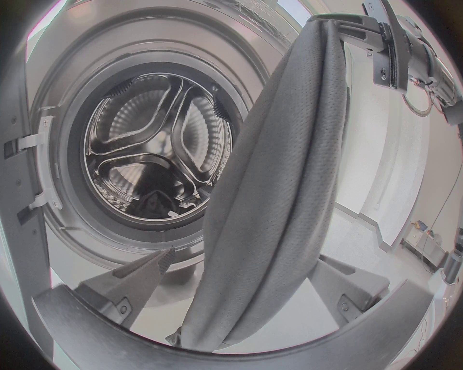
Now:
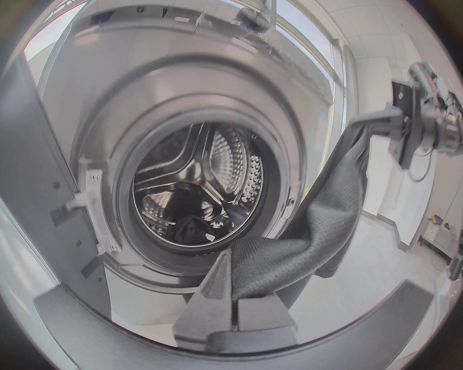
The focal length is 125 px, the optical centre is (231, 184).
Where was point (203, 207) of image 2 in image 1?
[174, 185]
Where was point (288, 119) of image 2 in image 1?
[259, 76]
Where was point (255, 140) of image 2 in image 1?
[218, 95]
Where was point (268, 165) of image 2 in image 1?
[234, 127]
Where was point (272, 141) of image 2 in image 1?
[235, 93]
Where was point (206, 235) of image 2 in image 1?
[169, 212]
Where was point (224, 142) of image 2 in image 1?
[200, 115]
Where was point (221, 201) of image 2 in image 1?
[193, 180]
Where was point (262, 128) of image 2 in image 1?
[222, 76]
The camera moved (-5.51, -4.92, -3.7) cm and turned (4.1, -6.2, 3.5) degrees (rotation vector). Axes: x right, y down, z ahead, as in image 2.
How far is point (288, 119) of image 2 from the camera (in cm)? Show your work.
Same point in image 1: (259, 76)
Lens distortion: too large to triangulate
Estimated depth ~ 21.0 cm
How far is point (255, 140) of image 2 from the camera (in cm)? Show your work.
Same point in image 1: (218, 95)
Lens distortion: too large to triangulate
Estimated depth ~ 21.8 cm
